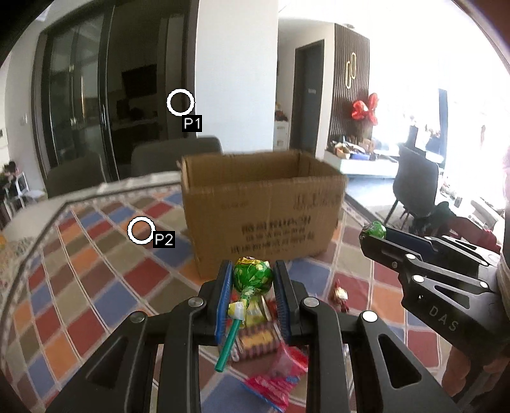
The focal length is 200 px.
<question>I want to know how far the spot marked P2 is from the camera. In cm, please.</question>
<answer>38.5</answer>
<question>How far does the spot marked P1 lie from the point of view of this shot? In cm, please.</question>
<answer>123.2</answer>
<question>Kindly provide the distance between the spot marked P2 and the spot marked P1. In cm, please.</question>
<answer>126.1</answer>
